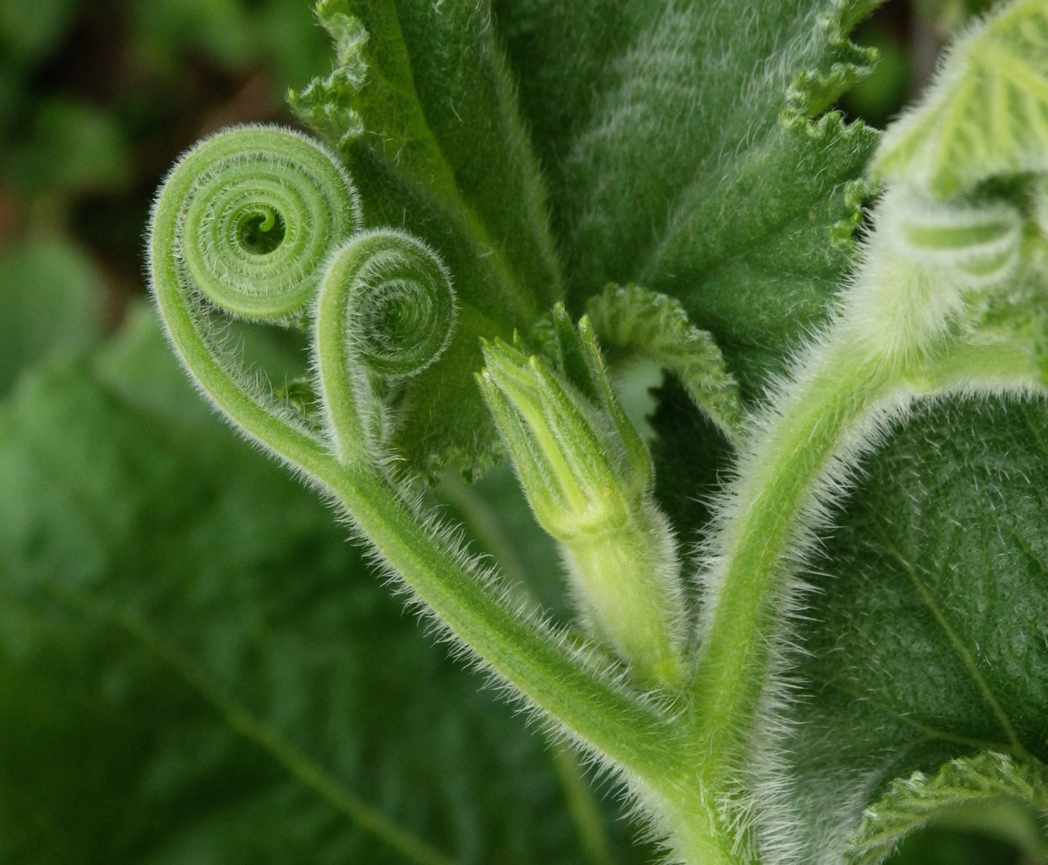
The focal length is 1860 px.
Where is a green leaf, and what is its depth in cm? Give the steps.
Pixel: (668, 348)
Endpoints: (600, 294), (743, 411)
Apparent size = √((743 - 600)² + (411 - 294)²) = 185 px
True size ≈ 1.4 cm
Depth = focal length · true size / apparent size = 1860 · 1.4 / 185 = 14.1 cm
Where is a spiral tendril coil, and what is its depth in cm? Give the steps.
Pixel: (258, 218)
Endpoints: (245, 317), (272, 128)
Apparent size = √((272 - 245)² + (317 - 128)²) = 191 px
True size ≈ 1.3 cm
Depth = focal length · true size / apparent size = 1860 · 1.3 / 191 = 12.7 cm
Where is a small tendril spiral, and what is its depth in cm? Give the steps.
Pixel: (377, 329)
Endpoints: (342, 460), (404, 235)
Apparent size = √((404 - 342)² + (460 - 235)²) = 233 px
True size ≈ 1.6 cm
Depth = focal length · true size / apparent size = 1860 · 1.6 / 233 = 12.8 cm
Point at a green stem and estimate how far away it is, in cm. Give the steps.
Pixel: (429, 561)
Endpoints: (152, 251), (660, 770)
Apparent size = √((660 - 152)² + (770 - 251)²) = 726 px
True size ≈ 5.0 cm
Depth = focal length · true size / apparent size = 1860 · 5.0 / 726 = 12.8 cm
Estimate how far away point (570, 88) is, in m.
0.146
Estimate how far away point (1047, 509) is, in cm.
13.8
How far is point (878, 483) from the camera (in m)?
0.141
